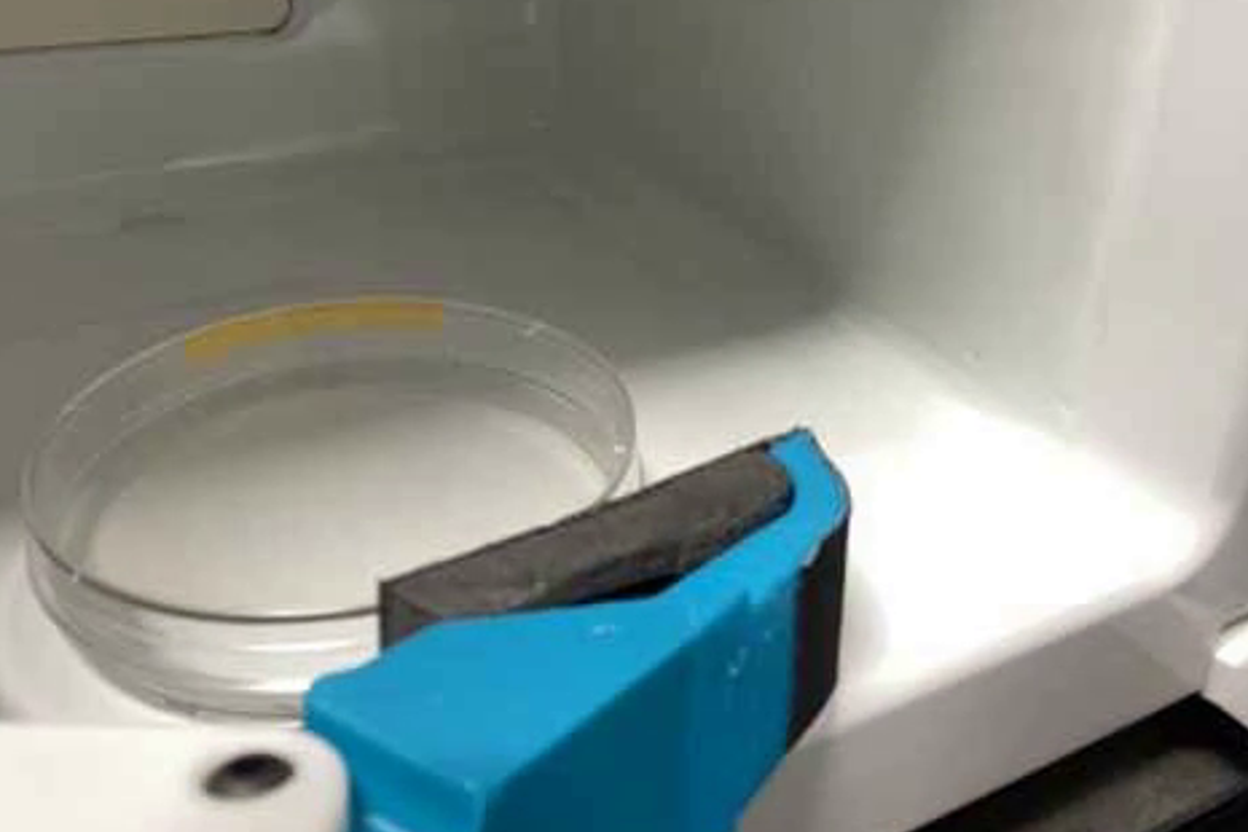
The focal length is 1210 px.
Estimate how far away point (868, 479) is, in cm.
23.0
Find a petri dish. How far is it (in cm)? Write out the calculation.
Location: (224, 495)
Endpoints: (67, 635), (531, 319)
Size in the image = √((531 − 67)² + (635 − 319)²) = 561 px
True size ≈ 10.4 cm
Distance from the camera = focal length × true size ÷ size in the image = 1210 × 10.4 ÷ 561 = 22.4 cm
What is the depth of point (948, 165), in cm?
25.4
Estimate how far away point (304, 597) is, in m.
0.191
